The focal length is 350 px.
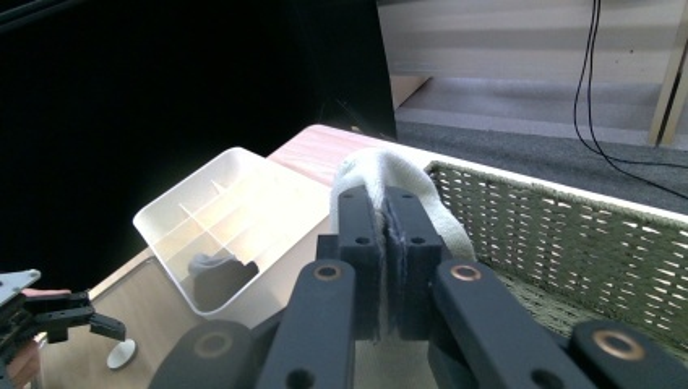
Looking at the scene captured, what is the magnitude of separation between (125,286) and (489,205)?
1.719 feet

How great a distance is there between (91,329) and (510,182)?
45.0 cm

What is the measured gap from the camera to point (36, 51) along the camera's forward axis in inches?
37.66

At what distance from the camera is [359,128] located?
64.75 inches

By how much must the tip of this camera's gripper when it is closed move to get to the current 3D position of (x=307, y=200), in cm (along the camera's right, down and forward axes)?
(-5.8, 0.3, 37.8)

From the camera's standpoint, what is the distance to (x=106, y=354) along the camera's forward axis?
437 mm

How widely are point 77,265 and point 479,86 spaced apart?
1952 mm

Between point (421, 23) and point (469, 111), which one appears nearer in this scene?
point (421, 23)

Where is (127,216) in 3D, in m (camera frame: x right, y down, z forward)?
(-0.744, 0.080, 1.207)

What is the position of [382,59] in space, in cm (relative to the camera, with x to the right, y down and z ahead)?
(14.7, -50.7, 132.9)

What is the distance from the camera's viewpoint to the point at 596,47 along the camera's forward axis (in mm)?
1191

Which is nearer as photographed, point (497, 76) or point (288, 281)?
point (288, 281)

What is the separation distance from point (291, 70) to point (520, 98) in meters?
1.099

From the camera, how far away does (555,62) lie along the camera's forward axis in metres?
1.294

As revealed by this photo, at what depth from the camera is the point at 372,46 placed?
131.0cm

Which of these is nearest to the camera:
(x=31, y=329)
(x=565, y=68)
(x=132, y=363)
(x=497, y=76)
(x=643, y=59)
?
(x=31, y=329)

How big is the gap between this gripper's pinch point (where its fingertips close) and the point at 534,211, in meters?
0.231

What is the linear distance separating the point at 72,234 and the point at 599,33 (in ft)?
6.006

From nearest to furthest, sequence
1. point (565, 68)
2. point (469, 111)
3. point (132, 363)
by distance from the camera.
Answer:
point (132, 363) → point (565, 68) → point (469, 111)

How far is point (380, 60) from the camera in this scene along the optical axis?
1.339m

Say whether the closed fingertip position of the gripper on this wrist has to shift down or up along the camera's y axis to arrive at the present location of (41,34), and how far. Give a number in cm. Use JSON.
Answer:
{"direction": "up", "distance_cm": 44.0}

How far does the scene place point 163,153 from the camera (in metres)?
1.243

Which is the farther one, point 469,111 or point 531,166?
point 469,111

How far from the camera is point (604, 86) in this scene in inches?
60.88

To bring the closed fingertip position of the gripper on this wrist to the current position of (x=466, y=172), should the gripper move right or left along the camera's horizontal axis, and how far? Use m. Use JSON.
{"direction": "right", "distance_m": 0.103}

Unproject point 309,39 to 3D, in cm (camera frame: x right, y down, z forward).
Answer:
(-13.9, -62.7, 143.3)

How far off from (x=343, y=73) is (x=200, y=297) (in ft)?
4.189
